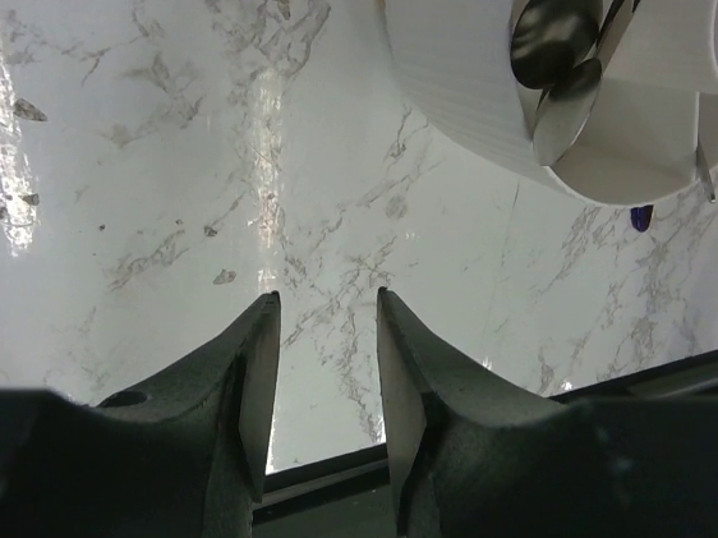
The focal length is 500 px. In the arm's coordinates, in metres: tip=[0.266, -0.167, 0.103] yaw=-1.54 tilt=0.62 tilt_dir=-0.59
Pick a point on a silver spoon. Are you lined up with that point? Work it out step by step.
Silver spoon: at (556, 32)
Going straight down, the gripper lands at: (250, 210)
Gap right in the picture ≈ 0.062 m
Gap up in the picture ≈ 0.074 m
Picture right, in the arm's axes = (cos(yaw), sin(yaw)) = (cos(-1.54), sin(-1.54)) = (0.031, -1.000)
Picture up, in the arm's axes = (-sin(yaw), cos(yaw)) = (1.000, 0.031)
Move = gap right · picture right + gap up · picture up = 0.062 · (0.031, -1.000) + 0.074 · (1.000, 0.031) = (0.076, -0.060) m
Target = tip + move = (0.266, -0.167) + (0.076, -0.060) = (0.342, -0.227) m
Length of the move = √(0.076² + (-0.060)²) = 0.097 m
Lined up (within 0.02 m)? 0.097 ≥ 0.02, so no
